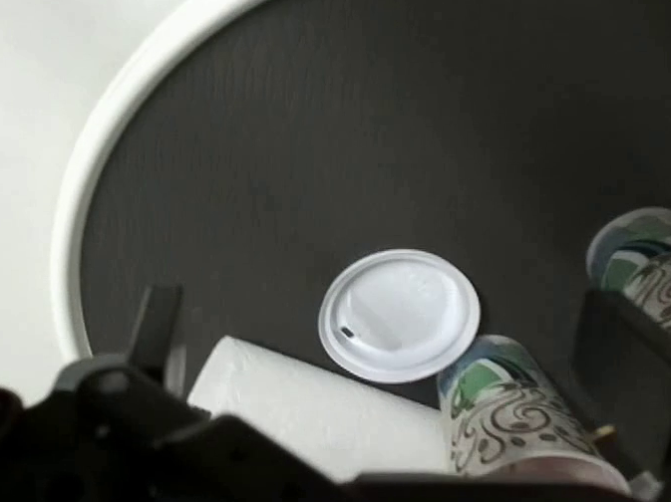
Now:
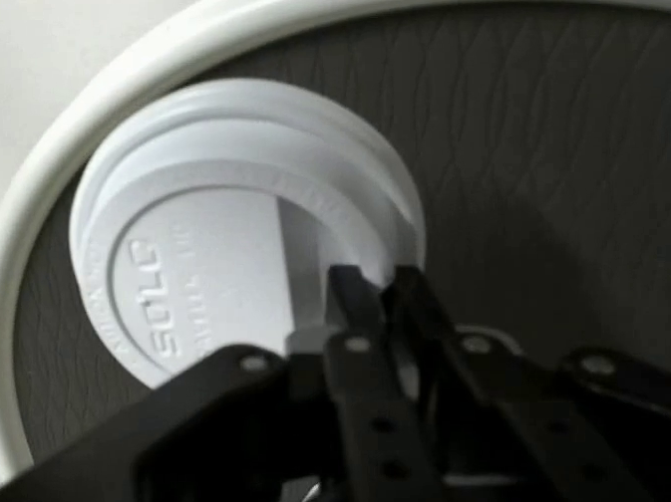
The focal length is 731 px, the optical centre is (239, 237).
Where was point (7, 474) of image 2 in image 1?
[66, 340]
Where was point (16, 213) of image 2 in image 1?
[120, 105]
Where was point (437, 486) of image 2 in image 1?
on the gripper
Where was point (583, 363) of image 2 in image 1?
on the gripper
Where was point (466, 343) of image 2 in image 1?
on the gripper
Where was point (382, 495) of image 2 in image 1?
on the gripper
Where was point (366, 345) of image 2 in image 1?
on the gripper
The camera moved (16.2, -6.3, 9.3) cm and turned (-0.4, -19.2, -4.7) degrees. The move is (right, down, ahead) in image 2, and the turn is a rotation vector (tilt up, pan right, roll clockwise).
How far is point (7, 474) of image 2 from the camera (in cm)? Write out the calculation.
In image 1: (66, 340)
Lens distortion: small
With the camera's turn undone = (66, 340) rotated by (0.4, 19.2, 4.7) degrees = (307, 328)
Parallax in x = 307 - 7 = 300 px
Pixels from centre = 307 - 239 = 68 px
Depth = (focal length * move right - pixels from centre * move ahead) / parallax = (731 * 16.2 - 68 * 9.3) / 300 = (11842.2 - 632.4) / 300 = 11209.8 / 300 = 37.4 cm
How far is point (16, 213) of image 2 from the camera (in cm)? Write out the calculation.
In image 1: (120, 105)
Lens distortion: small
With the camera's turn undone = (120, 105) rotated by (0.4, 19.2, 4.7) degrees = (379, 100)
Parallax in x = 379 - 16 = 363 px
Pixels from centre = 379 - 239 = 140 px
Depth = (focal length * move right - pixels from centre * move ahead) / parallax = (731 * 16.2 - 140 * 9.3) / 363 = (11842.2 - 1302) / 363 = 10540.2 / 363 = 29.0 cm
